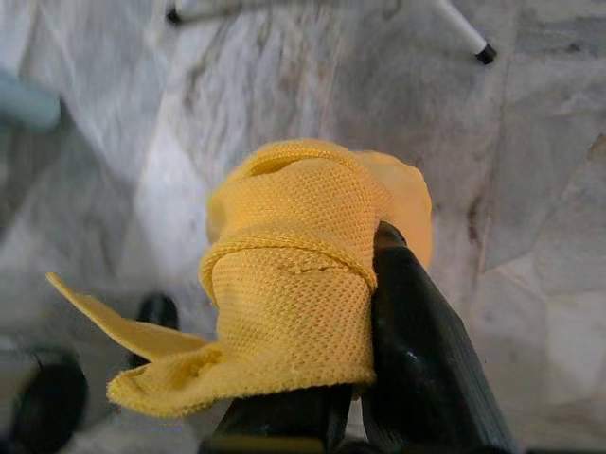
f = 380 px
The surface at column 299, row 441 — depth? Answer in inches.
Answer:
Approx. 2.7 inches
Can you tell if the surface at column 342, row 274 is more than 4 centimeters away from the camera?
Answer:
Yes
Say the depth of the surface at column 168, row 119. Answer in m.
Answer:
Approx. 0.757 meters
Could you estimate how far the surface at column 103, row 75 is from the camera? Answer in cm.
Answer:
Approx. 78.7 centimeters
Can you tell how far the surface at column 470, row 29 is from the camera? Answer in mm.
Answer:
Approx. 672 millimeters
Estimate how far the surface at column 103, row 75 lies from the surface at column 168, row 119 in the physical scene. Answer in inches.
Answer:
Approx. 7.1 inches
